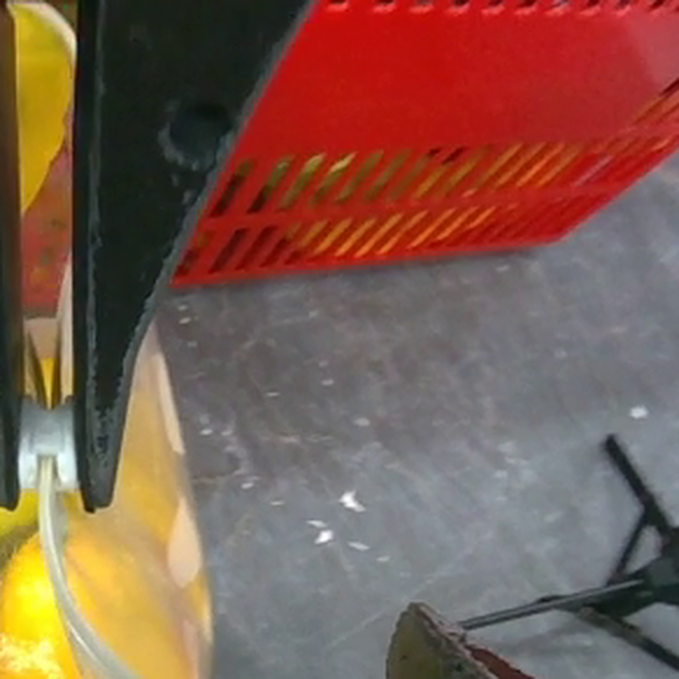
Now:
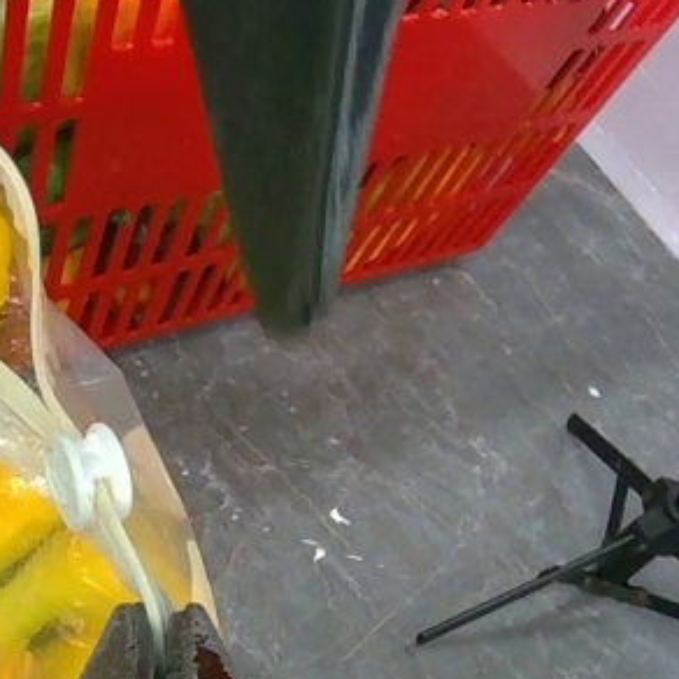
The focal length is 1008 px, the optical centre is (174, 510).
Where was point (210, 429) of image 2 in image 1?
[240, 390]
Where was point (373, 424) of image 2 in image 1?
[406, 410]
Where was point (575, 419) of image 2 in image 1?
[612, 440]
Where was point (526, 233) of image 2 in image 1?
[608, 230]
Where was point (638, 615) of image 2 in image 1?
[628, 652]
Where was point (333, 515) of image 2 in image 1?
[346, 499]
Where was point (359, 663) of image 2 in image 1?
[341, 654]
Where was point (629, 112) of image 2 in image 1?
out of view
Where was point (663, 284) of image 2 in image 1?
out of view
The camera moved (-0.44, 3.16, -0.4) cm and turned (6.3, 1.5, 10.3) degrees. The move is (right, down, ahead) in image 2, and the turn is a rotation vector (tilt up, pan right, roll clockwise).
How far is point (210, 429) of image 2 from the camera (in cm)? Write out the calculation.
Same point in image 1: (240, 390)
Lens distortion: small
With the camera's turn undone = (240, 390) rotated by (-6.3, -1.5, -10.3) degrees = (201, 493)
Disparity in y = 493 - 429 = 64 px
Pixels from centre = 493 - 510 = -17 px
Depth = (focal length * move down - pixels from centre * move ahead) / disparity = (1008 * 3.16 - (-17) * (-0.4)) / 64 = (3185.28 - 6.8) / 64 = 3178.48 / 64 = 49.7 cm
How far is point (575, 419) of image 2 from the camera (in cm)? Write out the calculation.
Same point in image 1: (612, 440)
Lens distortion: small
With the camera's turn undone = (612, 440) rotated by (-6.3, -1.5, -10.3) degrees = (569, 477)
Disparity in y = 477 - 419 = 58 px
Pixels from centre = 477 - 510 = -33 px
Depth = (focal length * move down - pixels from centre * move ahead) / disparity = (1008 * 3.16 - (-33) * (-0.4)) / 58 = (3185.28 - 13.2) / 58 = 3172.08 / 58 = 54.7 cm
